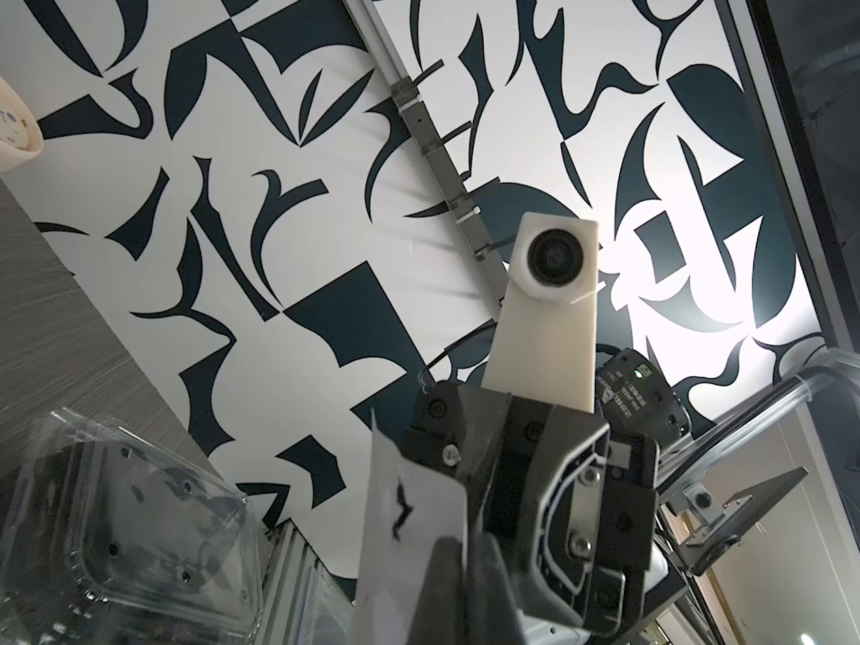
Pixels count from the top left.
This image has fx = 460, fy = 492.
distance from fingertips to the avocado box near (116, 534)? -> Approximately 31.2cm
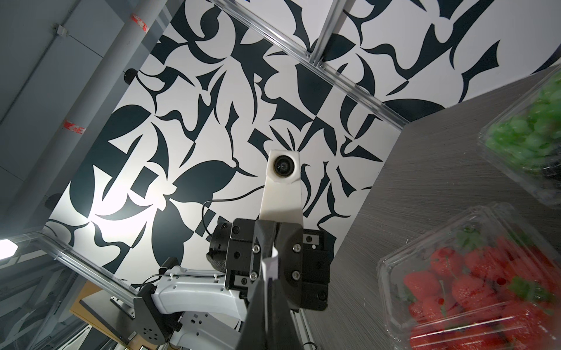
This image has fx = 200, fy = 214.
distance from fingertips to the sheet near (270, 263)? -> Approximately 1.1cm
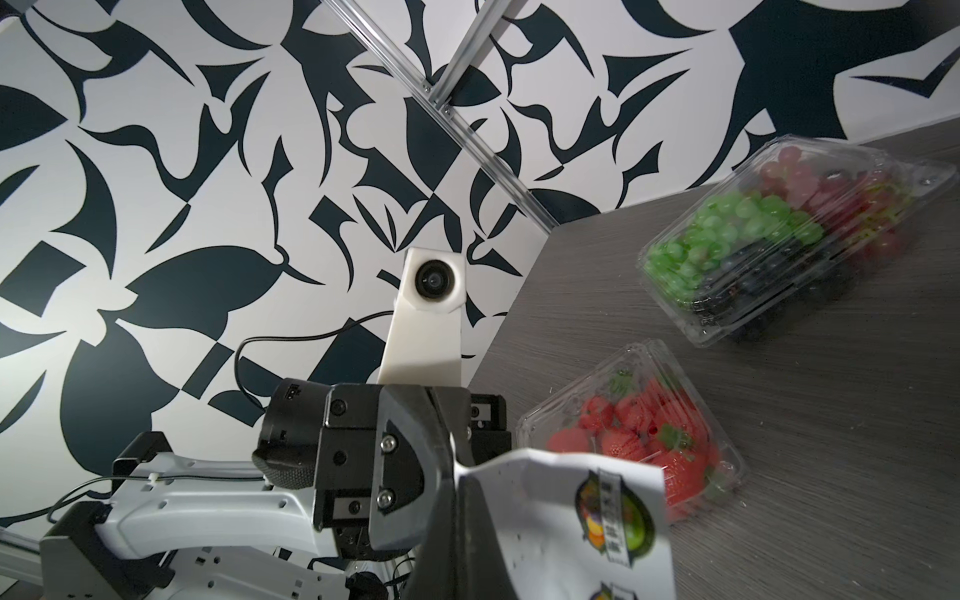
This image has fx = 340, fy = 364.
distance from fingertips to the sheet near (581, 523)? -> Approximately 3.2cm
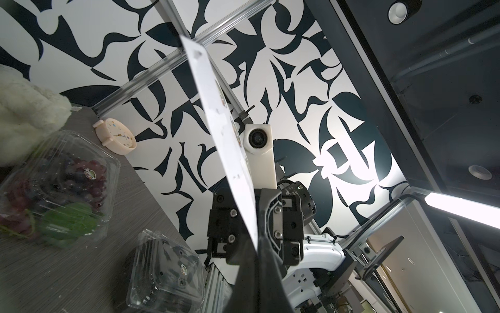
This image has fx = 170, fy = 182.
distance from fingertips to the purple grape box near (54, 184)? -> Approximately 38.5cm
